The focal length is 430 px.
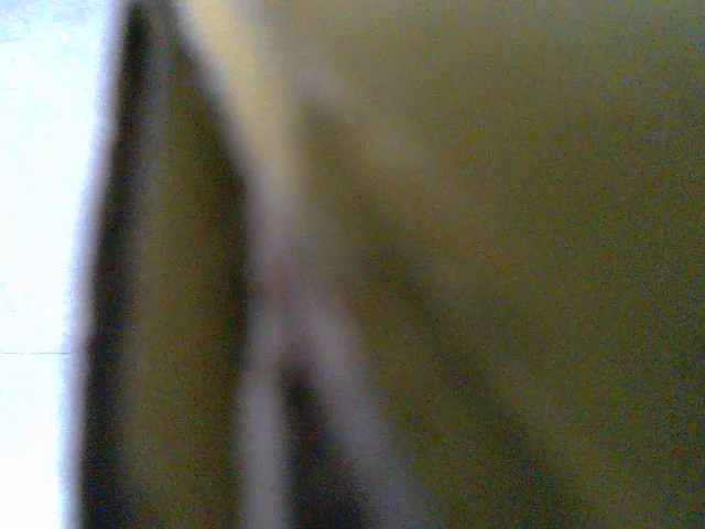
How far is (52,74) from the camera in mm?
169

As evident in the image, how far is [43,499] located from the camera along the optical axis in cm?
21.9

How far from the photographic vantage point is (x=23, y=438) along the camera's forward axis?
20.7cm

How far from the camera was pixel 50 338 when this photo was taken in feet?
0.649

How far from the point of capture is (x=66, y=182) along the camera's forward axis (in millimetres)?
182

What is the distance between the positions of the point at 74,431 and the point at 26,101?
0.510 feet

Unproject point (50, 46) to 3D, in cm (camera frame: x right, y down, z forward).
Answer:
(-11.5, -8.5, 16.7)

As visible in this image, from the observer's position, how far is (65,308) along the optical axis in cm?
19.7

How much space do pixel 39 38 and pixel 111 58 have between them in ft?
0.081

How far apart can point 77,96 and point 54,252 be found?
0.067m

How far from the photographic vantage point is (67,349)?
0.202 meters

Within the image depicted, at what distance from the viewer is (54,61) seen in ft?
0.553

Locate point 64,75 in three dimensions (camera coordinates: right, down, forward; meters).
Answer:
(-0.113, -0.076, 0.171)

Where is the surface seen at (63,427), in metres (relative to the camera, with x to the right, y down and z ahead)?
(-0.140, 0.080, 0.212)

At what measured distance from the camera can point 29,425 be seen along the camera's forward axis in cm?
20.6

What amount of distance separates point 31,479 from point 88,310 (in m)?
0.094

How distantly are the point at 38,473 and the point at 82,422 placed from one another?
0.033 metres
